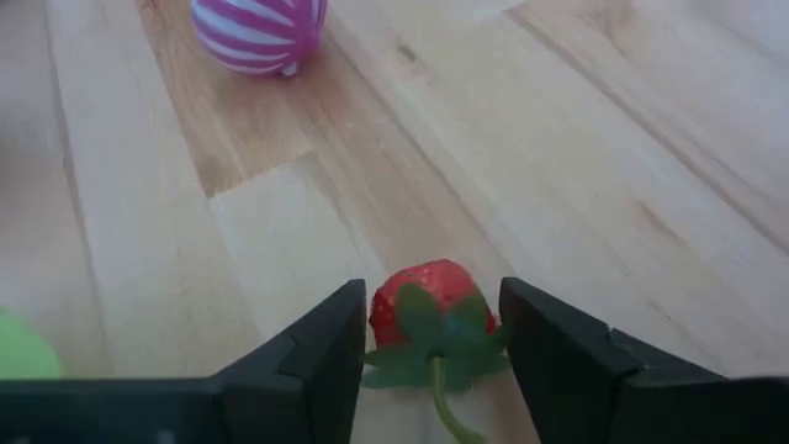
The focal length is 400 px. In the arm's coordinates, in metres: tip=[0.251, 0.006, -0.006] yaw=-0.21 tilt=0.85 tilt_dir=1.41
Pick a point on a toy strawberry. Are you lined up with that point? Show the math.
Toy strawberry: pixel (439, 338)
Spot straight below the gripper: (434, 293)
Gap right in the image ≈ 0.001 m
Gap up in the image ≈ -0.014 m
Image right, in the arm's axes = (cos(yaw), sin(yaw)) = (cos(-0.21), sin(-0.21)) = (0.978, -0.208)
Image up, in the arm's axes = (-sin(yaw), cos(yaw)) = (0.208, 0.978)
Move = gap right · image right + gap up · image up = 0.001 · (0.978, -0.208) + (-0.014) · (0.208, 0.978) = (-0.002, -0.014) m
Target = tip + move = (0.251, 0.006) + (-0.002, -0.014) = (0.249, -0.008) m
Distance to move = √((-0.002)² + (-0.014)²) = 0.014 m
Lined up (within 0.02 m)? 0.014 < 0.02, so yes
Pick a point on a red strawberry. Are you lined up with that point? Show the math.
Red strawberry: pixel (439, 275)
Spot straight below the gripper: (434, 293)
Gap right in the image ≈ 0.002 m
Gap up in the image ≈ 0.002 m
Image right, in the arm's axes = (cos(yaw), sin(yaw)) = (cos(-0.21), sin(-0.21)) = (0.978, -0.208)
Image up, in the arm's axes = (-sin(yaw), cos(yaw)) = (0.208, 0.978)
Move = gap right · image right + gap up · image up = 0.002 · (0.978, -0.208) + 0.002 · (0.208, 0.978) = (0.002, 0.002) m
Target = tip + move = (0.251, 0.006) + (0.002, 0.002) = (0.253, 0.008) m
Distance to move = √(0.002² + 0.002²) = 0.003 m
Lined up (within 0.02 m)? 0.003 < 0.02, so yes
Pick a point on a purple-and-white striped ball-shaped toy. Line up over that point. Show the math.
Purple-and-white striped ball-shaped toy: pixel (259, 35)
Spot straight below the gripper: (434, 293)
Gap right in the image ≈ -0.060 m
Gap up in the image ≈ 0.097 m
Image right, in the arm's axes = (cos(yaw), sin(yaw)) = (cos(-0.21), sin(-0.21)) = (0.978, -0.208)
Image up, in the arm's axes = (-sin(yaw), cos(yaw)) = (0.208, 0.978)
Move = gap right · image right + gap up · image up = -0.060 · (0.978, -0.208) + 0.097 · (0.208, 0.978) = (-0.039, 0.107) m
Target = tip + move = (0.251, 0.006) + (-0.039, 0.107) = (0.212, 0.113) m
Distance to move = √((-0.039)² + 0.107²) = 0.114 m
Lined up before the move (within 0.02 m)? 0.114 ≥ 0.02, so no
